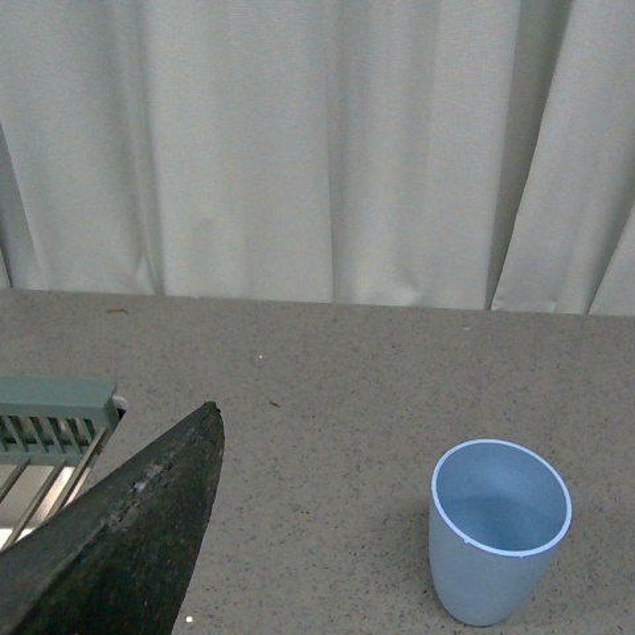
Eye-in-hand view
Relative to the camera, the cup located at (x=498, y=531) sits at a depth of 36 cm.
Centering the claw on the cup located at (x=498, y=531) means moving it 6 cm right and 23 cm down.
